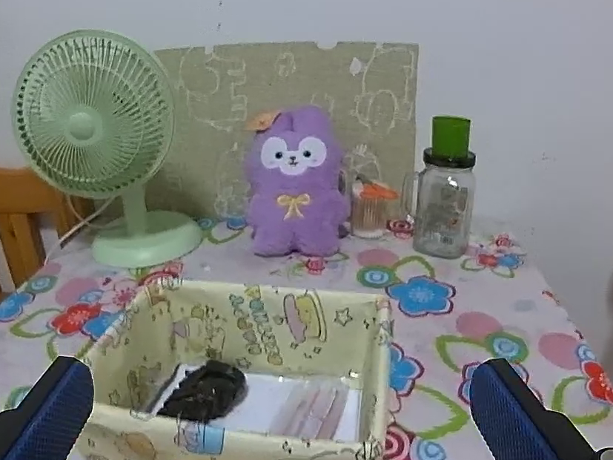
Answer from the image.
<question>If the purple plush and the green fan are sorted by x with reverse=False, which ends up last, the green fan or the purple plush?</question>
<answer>the purple plush</answer>
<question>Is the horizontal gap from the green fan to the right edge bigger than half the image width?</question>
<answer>yes</answer>
